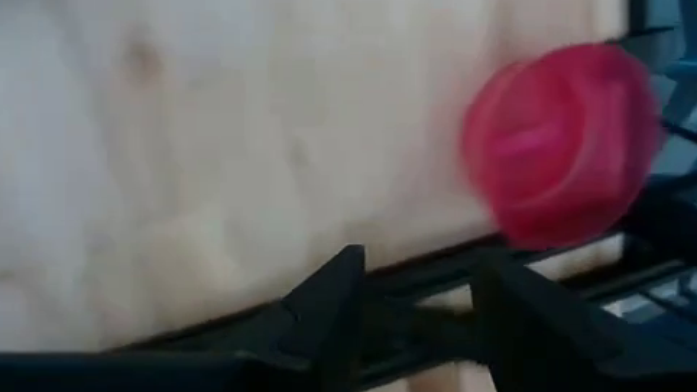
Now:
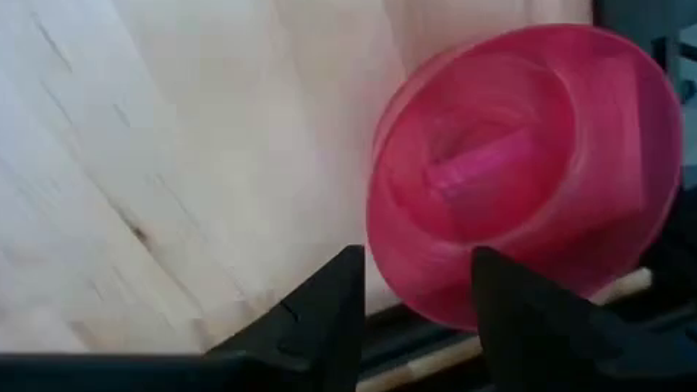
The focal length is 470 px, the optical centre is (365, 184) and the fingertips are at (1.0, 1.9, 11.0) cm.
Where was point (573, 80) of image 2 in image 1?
[589, 89]
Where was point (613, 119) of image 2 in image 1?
[609, 124]
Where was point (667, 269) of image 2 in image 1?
[636, 235]
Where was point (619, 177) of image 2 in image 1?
[608, 168]
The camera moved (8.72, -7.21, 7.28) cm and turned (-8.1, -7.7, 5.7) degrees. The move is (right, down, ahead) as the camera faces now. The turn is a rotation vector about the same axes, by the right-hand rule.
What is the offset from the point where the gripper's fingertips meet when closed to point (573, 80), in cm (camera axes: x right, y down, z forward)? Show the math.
Match in image 1: (589, 89)
Lens distortion: small
With the camera's turn undone = (589, 89) rotated by (8.1, 7.7, -5.7) degrees = (669, -22)
Shift in y = -22 - 80 = -102 px
Pixels from centre = -22 - 184 = -206 px
Depth = (focal length · move down - pixels from centre · move ahead) / shift = (470 · (-7.21) - (-206) · 7.28) / (-102) = (-3388.7 - (-1499.68)) / (-102) = -1889.02 / (-102) = 18.5 cm
Right of the camera = (x - centre x) · depth / focal length = (573 - 365) · 18.5 / 470 = 8.2 cm
Down from the camera = (y - centre y) · depth / focal length = (80 - 184) · 18.5 / 470 = -4.1 cm
Offset = (right, down, depth) - fingertips = (8.2, -4.1, 18.5) - (1.0, 1.9, 11.0) = (7.2, -6.0, 7.5) cm
Between the fingers? no
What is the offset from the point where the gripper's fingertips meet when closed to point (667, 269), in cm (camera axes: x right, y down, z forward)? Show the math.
Match in image 1: (636, 235)
Lens distortion: small
With the camera's turn undone = (636, 235) rotated by (8.1, 7.7, -5.7) degrees = (728, 137)
Shift in y = 137 - 269 = -132 px
Pixels from centre = 137 - 184 = -47 px
Depth = (focal length · move down - pixels from centre · move ahead) / shift = (470 · (-7.21) - (-47) · 7.28) / (-132) = (-3388.7 - (-342.16)) / (-132) = -3046.54 / (-132) = 23.1 cm
Right of the camera ≈ 15.0 cm
Down from the camera ≈ 4.3 cm
Offset = (right, down, depth) - fingertips = (15.0, 4.3, 23.1) - (1.0, 1.9, 11.0) = (14.0, 2.4, 12.1) cm
Between the fingers? no
